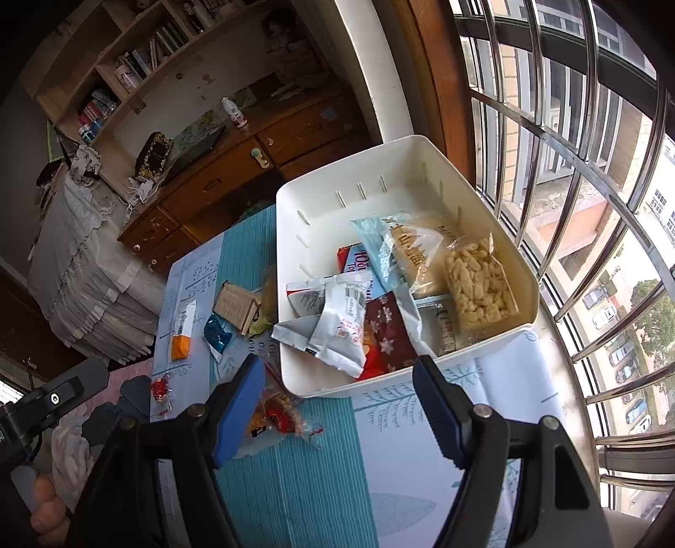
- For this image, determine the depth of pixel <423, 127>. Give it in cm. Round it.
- ~61 cm
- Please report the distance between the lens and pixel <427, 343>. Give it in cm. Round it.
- ~26 cm
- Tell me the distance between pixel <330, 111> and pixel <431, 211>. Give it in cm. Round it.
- ~60 cm
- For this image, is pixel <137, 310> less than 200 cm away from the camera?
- yes
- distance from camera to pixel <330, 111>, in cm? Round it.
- ~70 cm
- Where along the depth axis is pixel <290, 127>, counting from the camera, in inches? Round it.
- ~28 in
